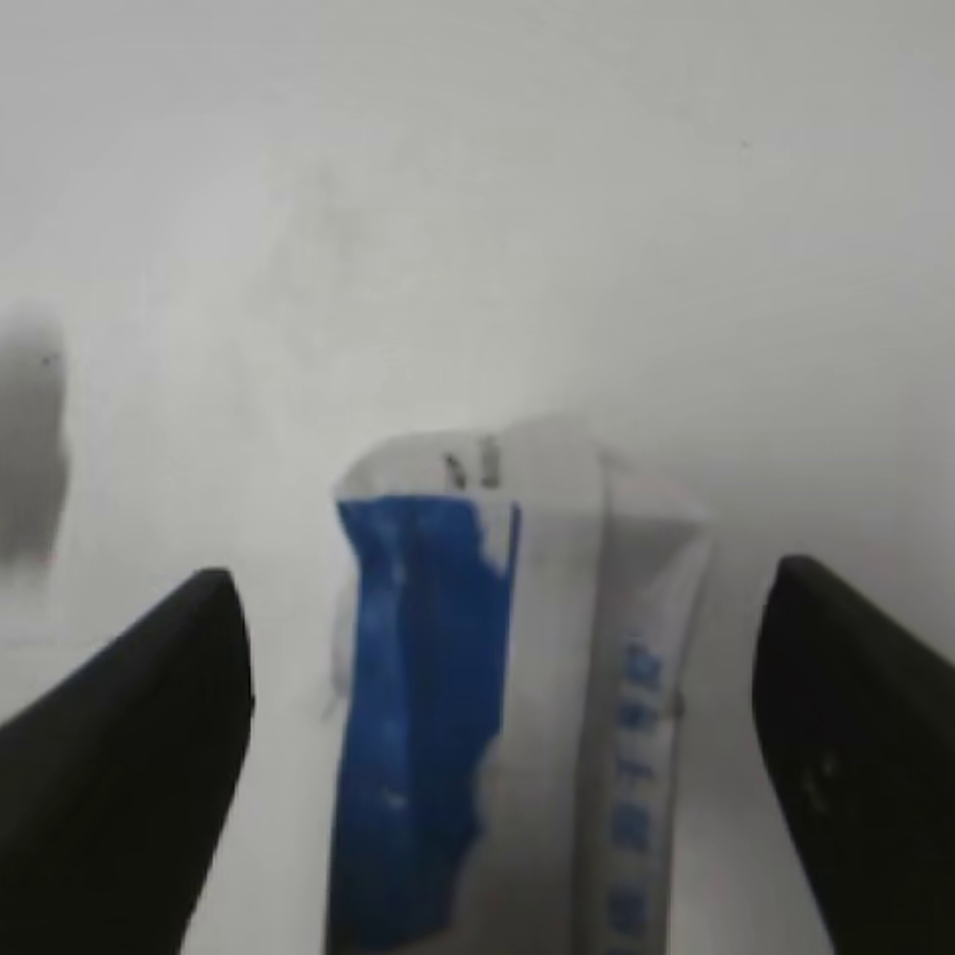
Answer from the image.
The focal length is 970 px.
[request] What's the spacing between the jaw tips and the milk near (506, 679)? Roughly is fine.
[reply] ~4 centimeters
